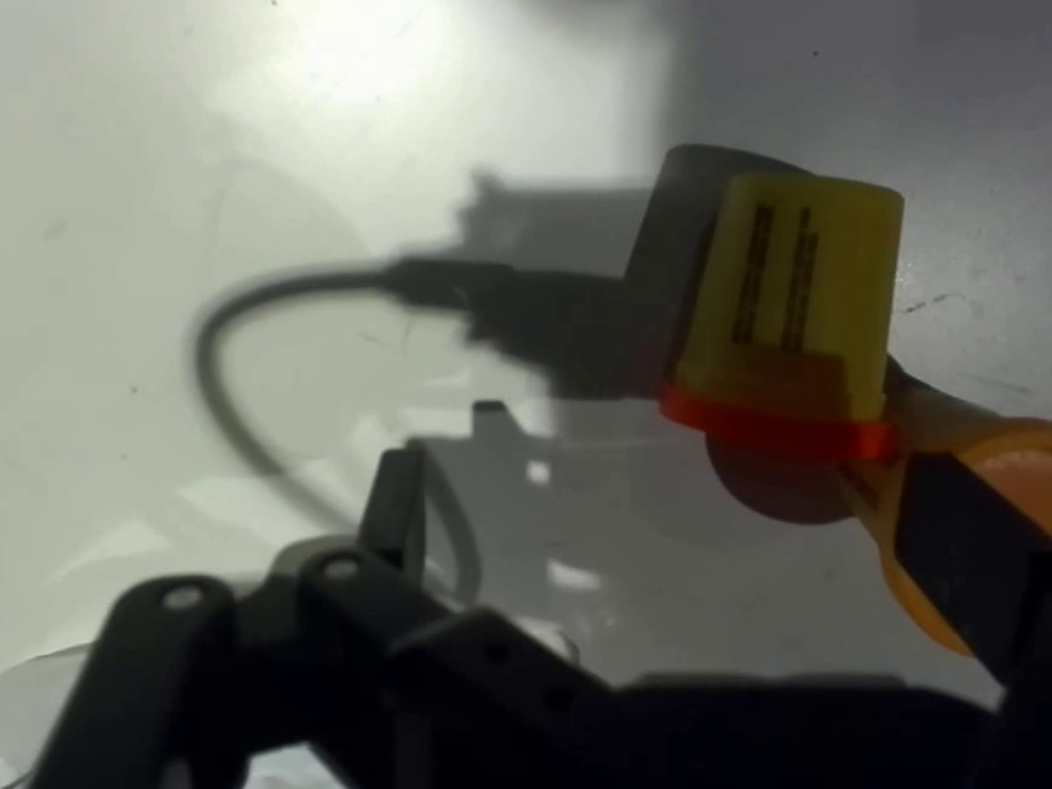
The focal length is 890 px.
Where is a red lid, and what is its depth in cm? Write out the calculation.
Location: (814, 439)
Endpoints: (660, 408), (895, 448)
Size in pixels = sqrt((895 - 660)^2 + (448 - 408)^2) = 238 px
Actual size ≈ 5.0 cm
Distance from the camera = focal length * actual size / size in pixels = 890 * 5.0 / 238 = 18.7 cm
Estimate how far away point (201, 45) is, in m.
0.213
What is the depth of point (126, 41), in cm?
21.4
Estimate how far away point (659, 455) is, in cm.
23.7
